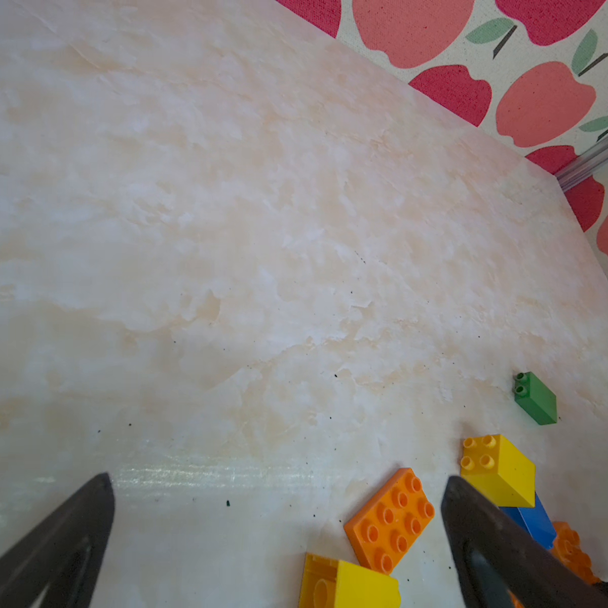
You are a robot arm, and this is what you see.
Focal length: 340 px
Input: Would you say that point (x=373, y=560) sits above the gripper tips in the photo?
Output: nope
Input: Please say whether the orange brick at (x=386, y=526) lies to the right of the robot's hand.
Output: yep
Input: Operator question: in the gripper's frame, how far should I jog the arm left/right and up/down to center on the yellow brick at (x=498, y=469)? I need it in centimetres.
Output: right 16.0cm; down 12.6cm
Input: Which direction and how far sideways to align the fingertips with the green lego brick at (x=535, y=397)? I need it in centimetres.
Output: right 25.3cm
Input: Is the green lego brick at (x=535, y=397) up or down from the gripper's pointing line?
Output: down
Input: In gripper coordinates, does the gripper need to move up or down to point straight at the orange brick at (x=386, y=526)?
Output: down
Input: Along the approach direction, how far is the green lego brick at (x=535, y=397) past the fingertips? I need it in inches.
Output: around 7.6in
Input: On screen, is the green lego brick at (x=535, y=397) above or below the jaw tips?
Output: above
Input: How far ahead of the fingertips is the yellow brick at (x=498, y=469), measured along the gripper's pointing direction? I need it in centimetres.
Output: around 10.4cm
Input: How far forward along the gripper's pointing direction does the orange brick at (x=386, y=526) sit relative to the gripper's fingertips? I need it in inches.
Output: around 2.5in
